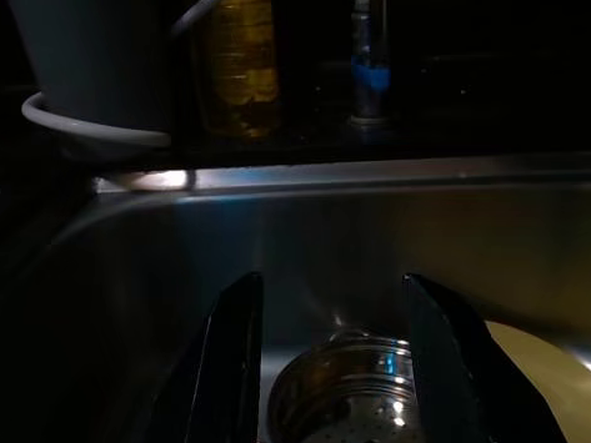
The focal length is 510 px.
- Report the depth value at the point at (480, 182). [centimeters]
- around 41.8 cm
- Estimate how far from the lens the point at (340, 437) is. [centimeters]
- around 42.8 cm
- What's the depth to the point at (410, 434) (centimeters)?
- around 42.3 cm
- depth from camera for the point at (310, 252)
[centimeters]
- around 45.3 cm
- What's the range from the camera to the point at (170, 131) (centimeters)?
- around 46.1 cm
